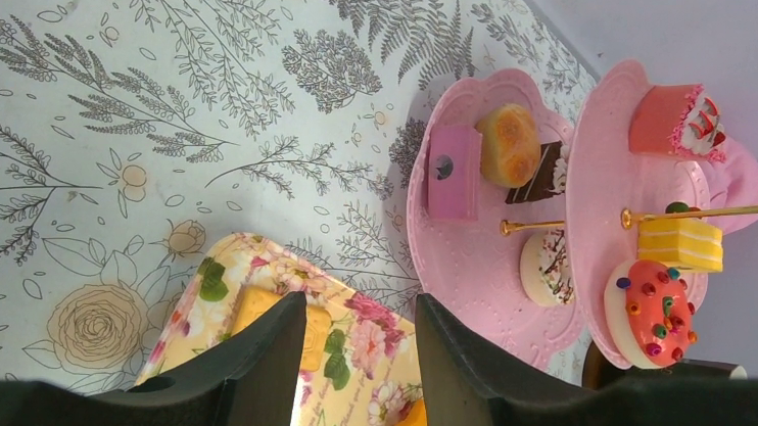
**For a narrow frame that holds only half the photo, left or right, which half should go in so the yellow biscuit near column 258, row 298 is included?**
Left.

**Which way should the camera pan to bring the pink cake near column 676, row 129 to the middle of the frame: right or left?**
Right.

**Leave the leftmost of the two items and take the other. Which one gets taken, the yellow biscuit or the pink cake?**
The pink cake.

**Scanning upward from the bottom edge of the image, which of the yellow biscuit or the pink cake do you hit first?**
The yellow biscuit.

